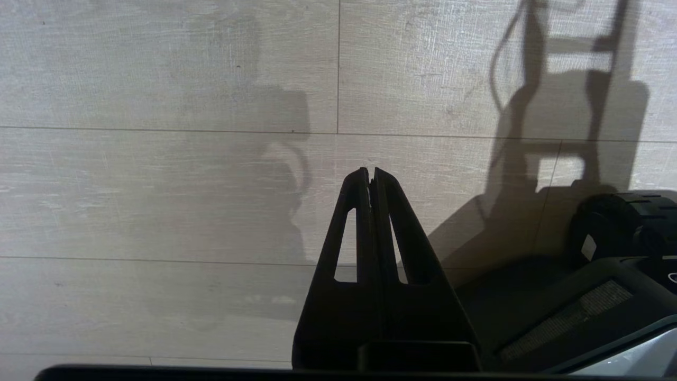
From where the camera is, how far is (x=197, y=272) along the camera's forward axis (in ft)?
1.678

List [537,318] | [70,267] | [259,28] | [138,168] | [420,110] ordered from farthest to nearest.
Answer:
1. [70,267]
2. [138,168]
3. [420,110]
4. [259,28]
5. [537,318]

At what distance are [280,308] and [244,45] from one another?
0.375 m

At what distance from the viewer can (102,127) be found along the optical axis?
432mm

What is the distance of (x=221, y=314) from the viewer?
0.540 m

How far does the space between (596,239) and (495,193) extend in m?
0.126

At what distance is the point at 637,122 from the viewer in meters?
0.419

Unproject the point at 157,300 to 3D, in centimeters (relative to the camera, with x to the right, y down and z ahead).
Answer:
(-28.7, 16.8, 53.3)

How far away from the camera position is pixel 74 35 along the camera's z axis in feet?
1.284

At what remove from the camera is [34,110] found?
1.395 feet

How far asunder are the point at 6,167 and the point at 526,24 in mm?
675

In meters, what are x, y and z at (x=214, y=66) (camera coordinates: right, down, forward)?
(-0.149, -0.148, 0.402)

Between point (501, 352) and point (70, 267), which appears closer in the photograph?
point (501, 352)

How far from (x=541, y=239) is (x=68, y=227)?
2.206ft

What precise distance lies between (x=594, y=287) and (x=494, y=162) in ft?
0.641

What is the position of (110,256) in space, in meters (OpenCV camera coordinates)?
(-0.342, 0.095, 0.505)

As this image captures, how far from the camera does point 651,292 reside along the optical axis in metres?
0.255

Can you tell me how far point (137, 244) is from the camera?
49.6cm

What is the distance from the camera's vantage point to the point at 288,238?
0.486 m

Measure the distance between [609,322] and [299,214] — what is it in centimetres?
34.2

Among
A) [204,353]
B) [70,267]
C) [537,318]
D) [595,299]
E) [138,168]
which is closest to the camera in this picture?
[595,299]

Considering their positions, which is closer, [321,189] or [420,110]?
[420,110]

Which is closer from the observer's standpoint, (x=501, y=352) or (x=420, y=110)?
(x=501, y=352)
